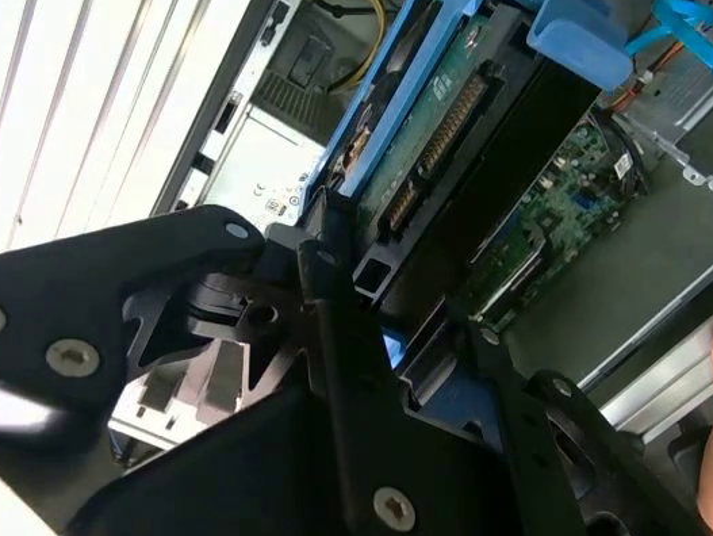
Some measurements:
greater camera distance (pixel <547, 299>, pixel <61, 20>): pixel <547, 299>
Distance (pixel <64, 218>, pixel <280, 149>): 32 cm
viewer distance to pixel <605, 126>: 40 cm
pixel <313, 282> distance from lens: 10 cm
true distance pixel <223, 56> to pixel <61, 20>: 25 cm
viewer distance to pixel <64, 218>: 53 cm
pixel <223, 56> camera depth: 29 cm
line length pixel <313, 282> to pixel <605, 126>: 37 cm
